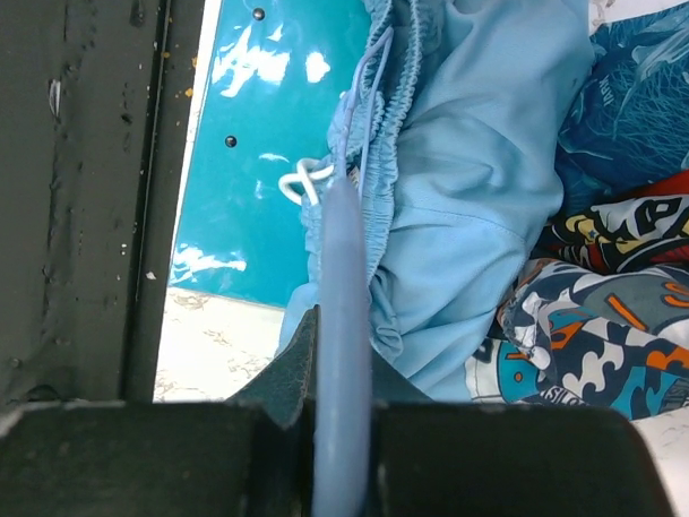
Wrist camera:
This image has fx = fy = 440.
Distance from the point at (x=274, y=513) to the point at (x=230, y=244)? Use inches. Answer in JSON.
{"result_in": 11.0}
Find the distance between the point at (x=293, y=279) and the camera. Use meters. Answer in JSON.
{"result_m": 0.326}
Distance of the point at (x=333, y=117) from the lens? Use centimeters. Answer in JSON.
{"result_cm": 31.1}
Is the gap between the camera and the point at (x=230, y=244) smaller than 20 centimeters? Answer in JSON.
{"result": false}
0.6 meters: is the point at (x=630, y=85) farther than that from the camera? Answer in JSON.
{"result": false}
